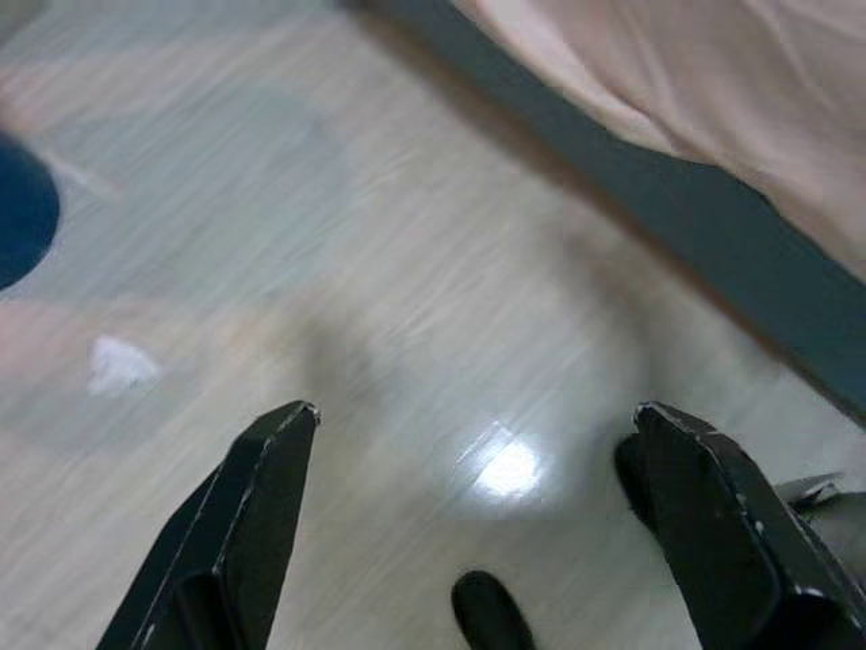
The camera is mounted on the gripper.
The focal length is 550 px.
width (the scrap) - 6.6 cm.
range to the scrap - 70.7 cm.
